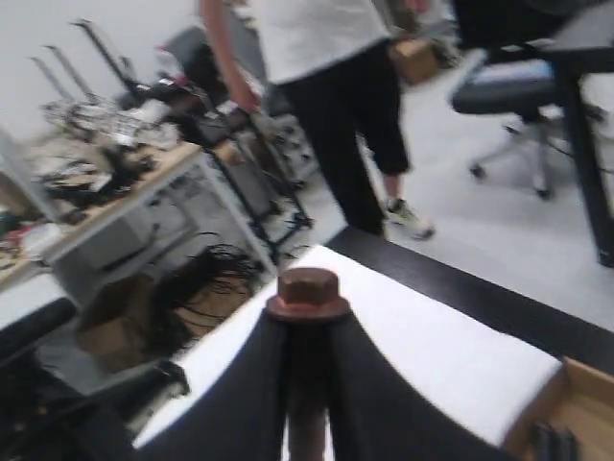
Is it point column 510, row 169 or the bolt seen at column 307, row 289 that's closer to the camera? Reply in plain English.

Closer: the bolt seen at column 307, row 289

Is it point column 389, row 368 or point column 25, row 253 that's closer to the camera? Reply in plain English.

Closer: point column 389, row 368

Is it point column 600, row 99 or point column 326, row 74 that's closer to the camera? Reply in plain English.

Closer: point column 326, row 74

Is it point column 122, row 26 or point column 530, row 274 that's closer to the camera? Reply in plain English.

Closer: point column 530, row 274

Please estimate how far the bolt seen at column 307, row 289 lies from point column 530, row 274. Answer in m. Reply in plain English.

About 1.66m.

